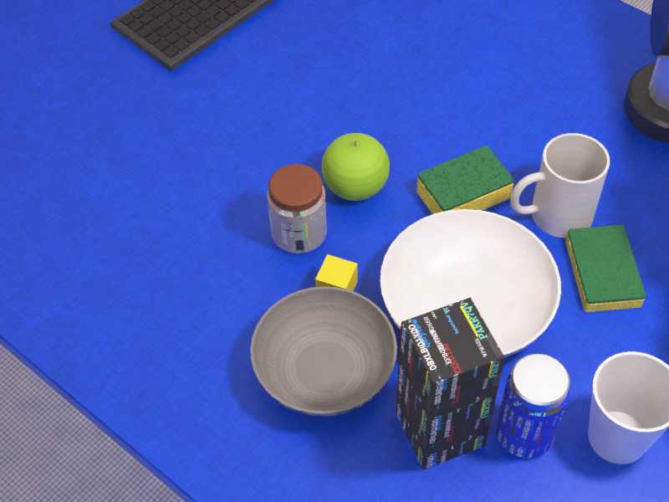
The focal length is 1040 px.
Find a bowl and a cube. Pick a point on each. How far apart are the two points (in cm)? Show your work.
Bowl: at (476, 270), depth ≈ 121.7 cm
Cube: at (337, 274), depth ≈ 117.9 cm
Offset in the image plane ≈ 16.3 cm
Depth offset = 121.7 − 117.9 = 3.8 cm
Distance = √(offset in the image plane² + depth offset²) = √(16.3² + 3.8²) = 16.7 cm
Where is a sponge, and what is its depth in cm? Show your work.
Pixel: (605, 268)
Opposite edges: (574, 276), (634, 260)
Size in the image = √((634 − 574)² + (276 − 260)²) = 62 px
True size ≈ 7.1 cm
Depth = focal length × true size / size in the image = 1040 × 7.1 / 62 = 119.1 cm
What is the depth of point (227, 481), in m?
1.08
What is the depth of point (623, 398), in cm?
109.0
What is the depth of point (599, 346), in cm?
115.9
